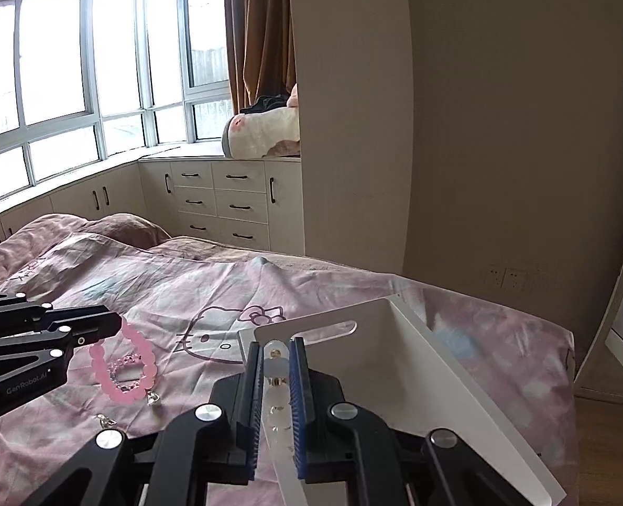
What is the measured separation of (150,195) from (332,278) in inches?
74.48

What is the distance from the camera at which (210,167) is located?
168.3 centimetres

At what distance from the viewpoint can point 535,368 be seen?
1.124 ft

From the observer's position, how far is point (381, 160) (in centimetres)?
95.3

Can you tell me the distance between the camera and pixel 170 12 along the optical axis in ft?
6.45

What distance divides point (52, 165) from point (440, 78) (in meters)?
2.59

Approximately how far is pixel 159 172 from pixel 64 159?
983mm

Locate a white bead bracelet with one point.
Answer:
(276, 391)

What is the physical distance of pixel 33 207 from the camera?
4.294 feet

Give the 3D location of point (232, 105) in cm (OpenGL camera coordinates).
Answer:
(-51.3, 101.8, -198.9)

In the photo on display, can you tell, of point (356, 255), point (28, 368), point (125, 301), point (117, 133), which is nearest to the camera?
point (28, 368)

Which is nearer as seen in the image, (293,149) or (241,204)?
(293,149)

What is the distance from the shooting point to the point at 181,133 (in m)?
2.50

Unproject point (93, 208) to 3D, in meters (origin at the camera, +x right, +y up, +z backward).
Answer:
(-1.367, 0.300, -1.689)

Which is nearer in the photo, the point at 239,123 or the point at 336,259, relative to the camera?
the point at 336,259

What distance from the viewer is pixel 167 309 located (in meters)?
0.50

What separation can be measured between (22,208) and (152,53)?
1863 mm

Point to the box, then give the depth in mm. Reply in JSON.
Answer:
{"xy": [461, 417], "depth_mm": 238}

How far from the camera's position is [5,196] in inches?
58.76
